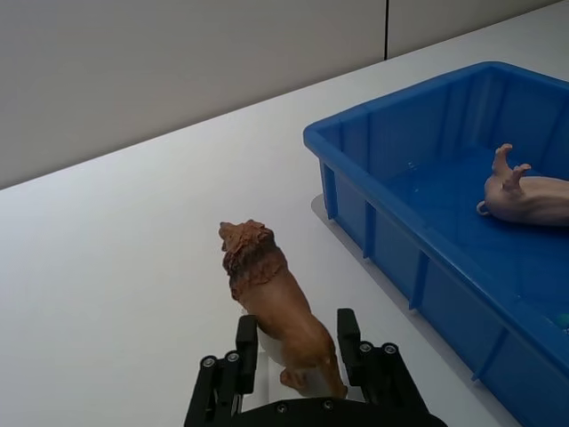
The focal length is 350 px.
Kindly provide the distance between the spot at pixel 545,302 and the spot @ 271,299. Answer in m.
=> 0.153 metres
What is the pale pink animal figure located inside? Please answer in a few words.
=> Inside the blue plastic bin
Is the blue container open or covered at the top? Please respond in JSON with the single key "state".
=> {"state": "open"}
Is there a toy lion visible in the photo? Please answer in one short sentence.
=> Yes, a toy lion is visible in the photo.
